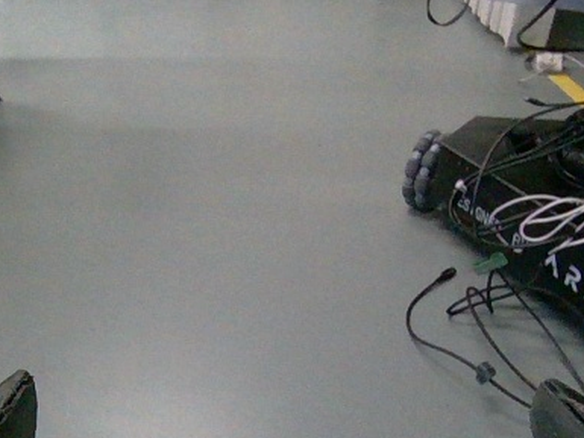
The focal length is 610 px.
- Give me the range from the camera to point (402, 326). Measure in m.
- 0.89 meters.
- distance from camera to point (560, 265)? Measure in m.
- 0.85 meters.
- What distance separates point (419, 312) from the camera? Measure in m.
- 0.92 meters.
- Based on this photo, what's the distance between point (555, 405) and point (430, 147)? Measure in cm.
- 105 centimeters.
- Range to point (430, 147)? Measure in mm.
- 1113 millimeters.
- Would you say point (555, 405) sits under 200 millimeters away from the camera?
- Yes.
